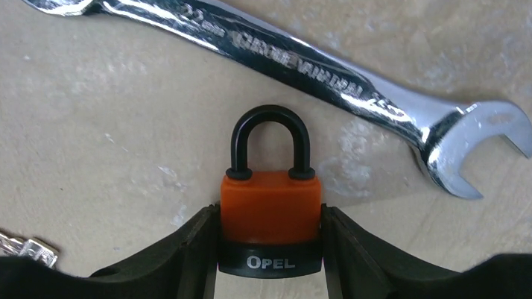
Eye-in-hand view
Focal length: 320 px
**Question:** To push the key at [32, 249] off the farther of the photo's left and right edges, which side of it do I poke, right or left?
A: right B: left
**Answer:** B

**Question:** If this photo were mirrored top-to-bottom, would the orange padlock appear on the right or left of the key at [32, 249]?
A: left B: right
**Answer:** B

